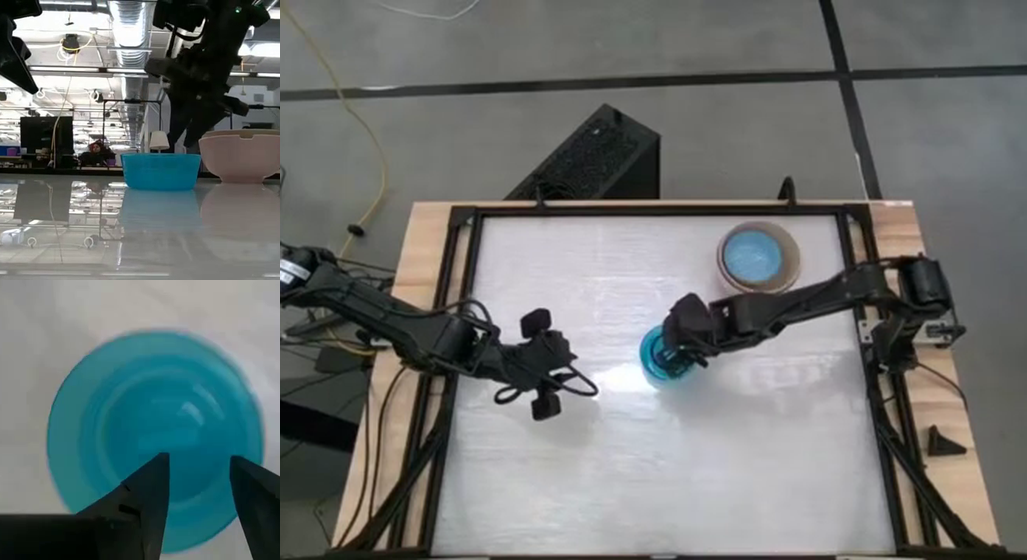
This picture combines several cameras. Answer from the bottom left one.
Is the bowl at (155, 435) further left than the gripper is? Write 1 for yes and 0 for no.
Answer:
1
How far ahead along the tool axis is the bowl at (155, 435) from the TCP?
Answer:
Roughly 2.0 inches.
